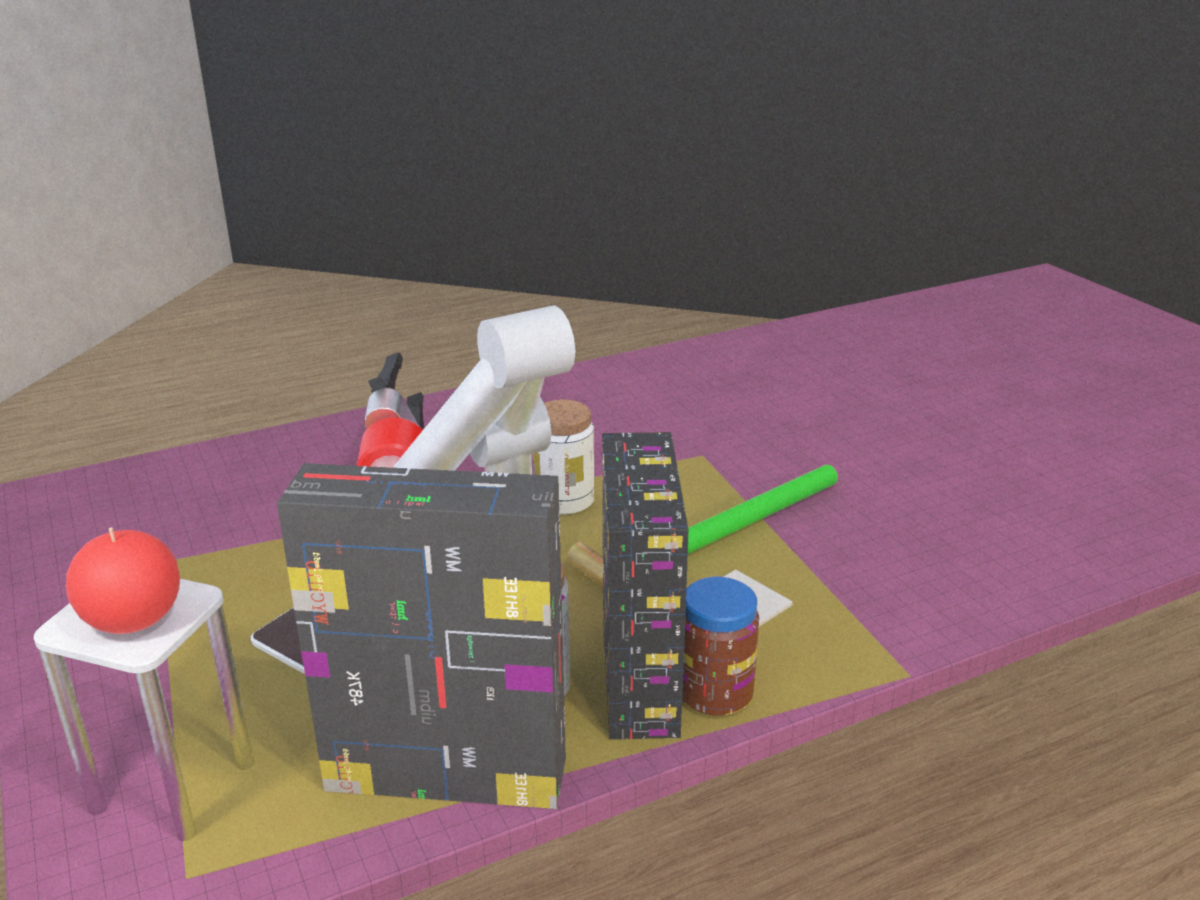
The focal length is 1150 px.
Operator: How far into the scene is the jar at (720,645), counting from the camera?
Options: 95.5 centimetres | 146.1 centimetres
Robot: 95.5 centimetres
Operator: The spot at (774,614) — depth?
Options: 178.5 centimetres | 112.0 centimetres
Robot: 112.0 centimetres
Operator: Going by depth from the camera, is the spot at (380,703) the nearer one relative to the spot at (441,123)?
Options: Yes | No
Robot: Yes
